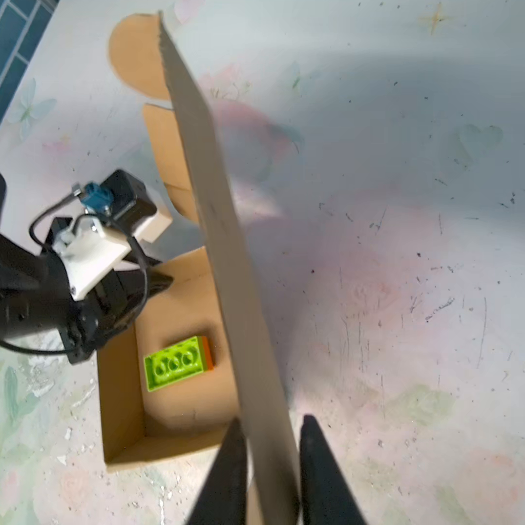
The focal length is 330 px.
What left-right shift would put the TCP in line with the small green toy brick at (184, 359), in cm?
It comes to 7.9 cm left.
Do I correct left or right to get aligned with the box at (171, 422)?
Hmm, left.
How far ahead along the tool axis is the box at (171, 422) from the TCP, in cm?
Estimated 15.9 cm.
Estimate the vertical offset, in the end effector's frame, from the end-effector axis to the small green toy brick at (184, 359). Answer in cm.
Shift 14.7 cm down.
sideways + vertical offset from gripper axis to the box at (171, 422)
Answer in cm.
It's 9.5 cm left and 20.7 cm down in the gripper's frame.
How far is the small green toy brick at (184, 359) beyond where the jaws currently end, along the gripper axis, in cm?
17.8 cm more.
